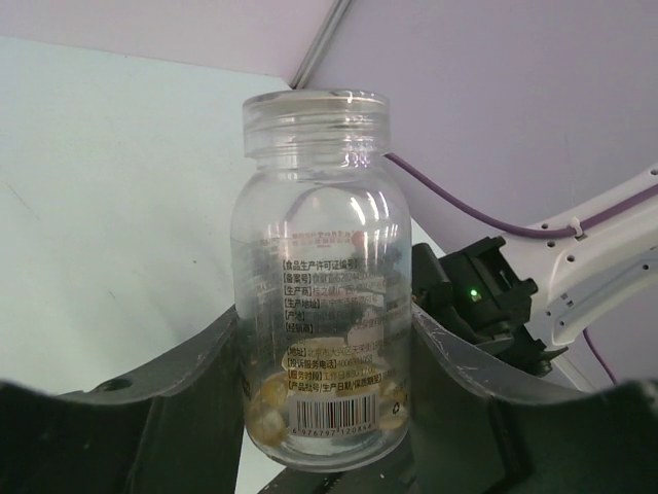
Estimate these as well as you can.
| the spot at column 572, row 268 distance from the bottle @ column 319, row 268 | 29.0 cm |
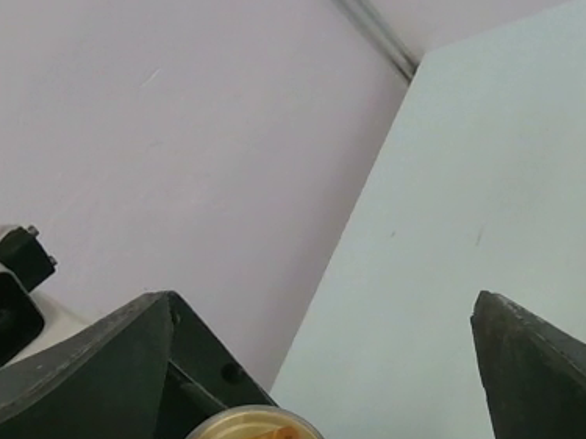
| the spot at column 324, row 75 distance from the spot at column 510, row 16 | 29.2 cm |
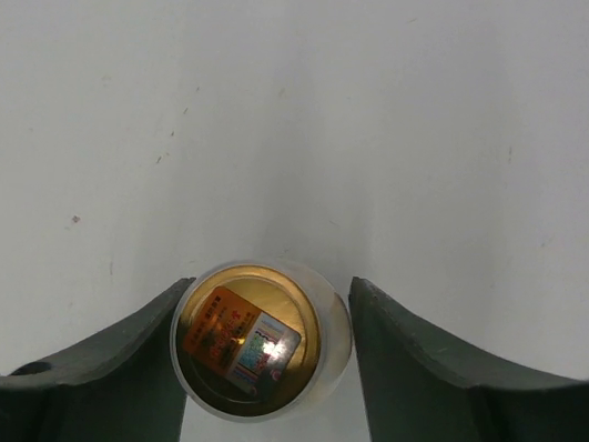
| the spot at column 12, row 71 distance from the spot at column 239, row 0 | 15.0 cm |
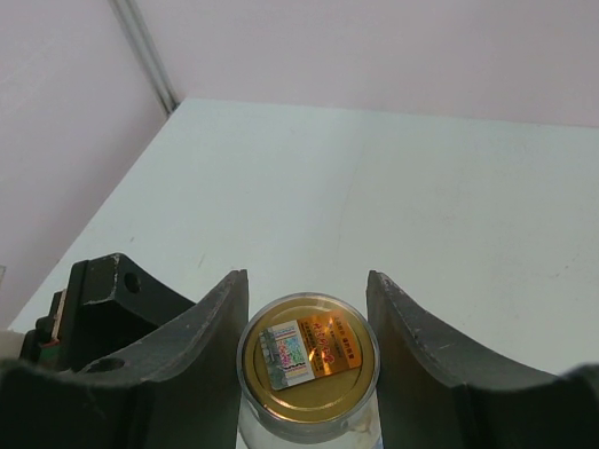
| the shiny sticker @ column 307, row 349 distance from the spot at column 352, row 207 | 58.2 cm |
